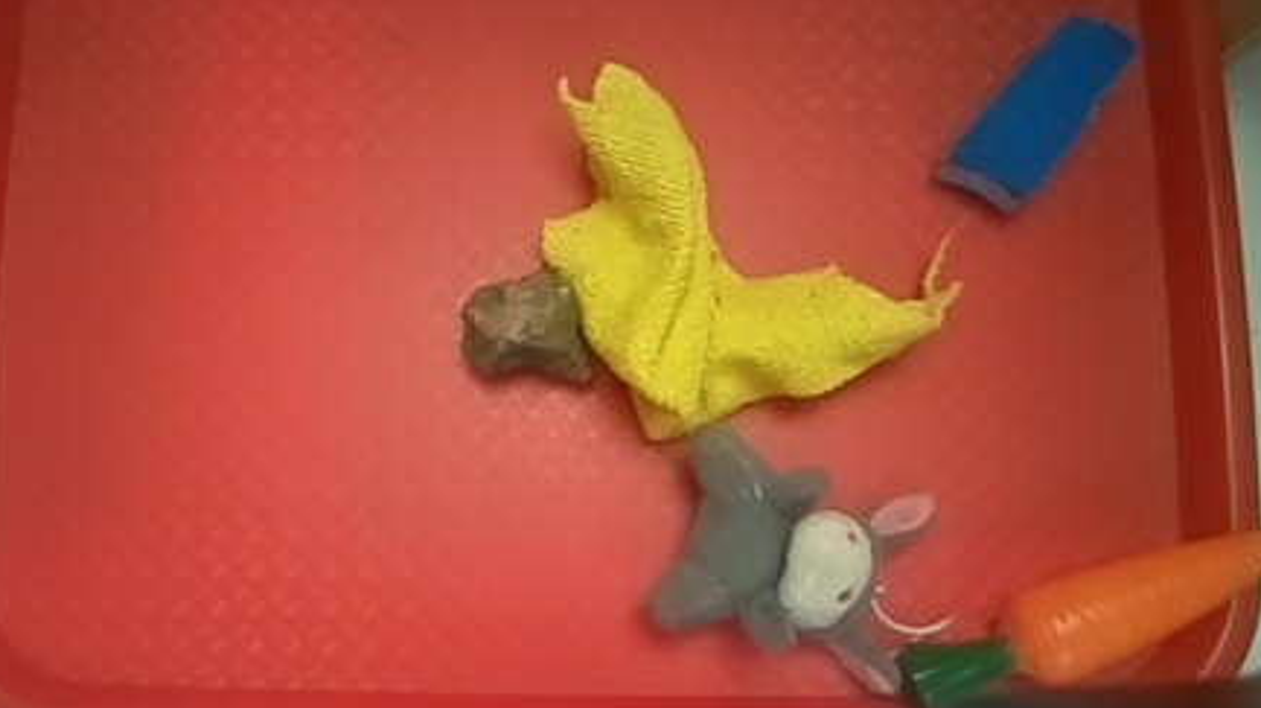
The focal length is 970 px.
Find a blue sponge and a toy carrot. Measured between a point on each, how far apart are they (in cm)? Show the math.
Blue sponge: pixel (1038, 109), depth: about 29.2 cm
Toy carrot: pixel (1125, 610), depth: about 27.4 cm
Offset across the image: about 15.5 cm
Depth offset = 29.2 - 27.4 = 1.8 cm
Total distance = sqrt(offset across the image^2 + depth offset^2) = sqrt(15.5^2 + 1.8^2) = 15.6 cm
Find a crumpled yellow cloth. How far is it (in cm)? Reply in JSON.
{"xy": [703, 281], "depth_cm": 27.4}
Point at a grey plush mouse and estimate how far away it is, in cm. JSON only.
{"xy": [790, 557], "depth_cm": 26.4}
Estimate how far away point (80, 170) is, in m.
0.32
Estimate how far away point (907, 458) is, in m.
0.30
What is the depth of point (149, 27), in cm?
31.9
